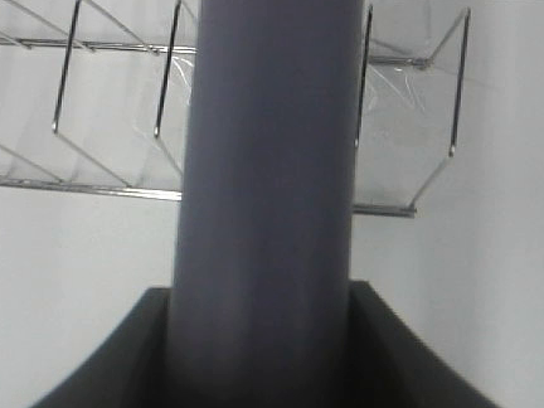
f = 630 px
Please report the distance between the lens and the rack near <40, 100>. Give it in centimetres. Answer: 35.8 cm
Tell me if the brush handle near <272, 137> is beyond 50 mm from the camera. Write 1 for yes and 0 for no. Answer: 1
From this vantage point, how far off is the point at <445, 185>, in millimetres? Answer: 332 mm
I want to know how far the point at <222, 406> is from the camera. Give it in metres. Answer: 0.092 m
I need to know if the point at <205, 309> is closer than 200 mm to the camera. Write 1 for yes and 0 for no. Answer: 1
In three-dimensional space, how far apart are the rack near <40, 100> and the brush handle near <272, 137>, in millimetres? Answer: 300 mm
